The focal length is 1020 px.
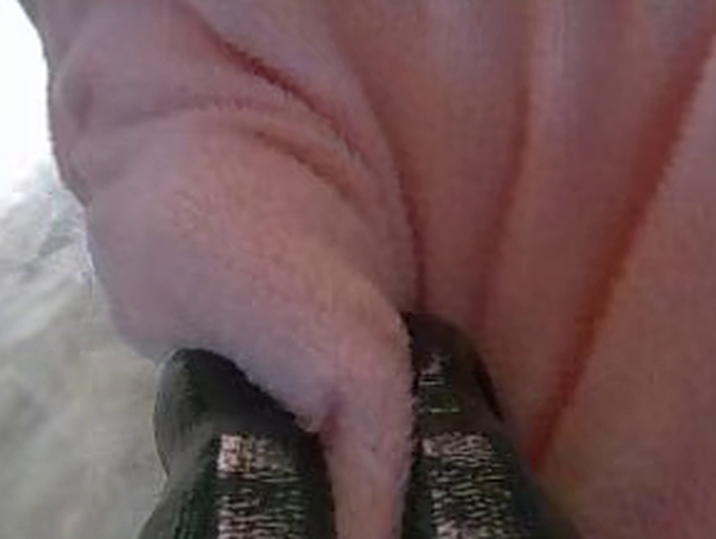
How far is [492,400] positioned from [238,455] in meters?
0.02

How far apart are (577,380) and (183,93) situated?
45 mm

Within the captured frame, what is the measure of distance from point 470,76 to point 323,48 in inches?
0.61

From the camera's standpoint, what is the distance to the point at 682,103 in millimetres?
107

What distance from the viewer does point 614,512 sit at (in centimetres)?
8.8

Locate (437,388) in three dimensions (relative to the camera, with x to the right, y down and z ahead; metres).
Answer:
(0.006, 0.009, 0.074)

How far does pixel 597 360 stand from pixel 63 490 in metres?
0.94

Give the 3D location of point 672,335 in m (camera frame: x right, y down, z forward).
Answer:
(0.029, 0.006, 0.096)

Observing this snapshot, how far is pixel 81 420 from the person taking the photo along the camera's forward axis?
3.377ft

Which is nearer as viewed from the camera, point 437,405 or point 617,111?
point 437,405

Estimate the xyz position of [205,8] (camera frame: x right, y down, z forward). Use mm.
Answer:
(-15, -25, 98)

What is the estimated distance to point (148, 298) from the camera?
83mm

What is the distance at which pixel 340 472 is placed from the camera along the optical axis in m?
0.07

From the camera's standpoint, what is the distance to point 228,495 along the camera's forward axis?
65mm

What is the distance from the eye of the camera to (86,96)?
0.10 m

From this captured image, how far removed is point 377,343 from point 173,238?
0.02 metres

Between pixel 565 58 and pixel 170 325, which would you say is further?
pixel 565 58

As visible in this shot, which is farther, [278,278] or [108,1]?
[108,1]

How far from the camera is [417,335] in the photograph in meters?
0.08

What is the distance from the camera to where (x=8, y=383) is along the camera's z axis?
1.05 meters

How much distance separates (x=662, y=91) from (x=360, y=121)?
3.3cm
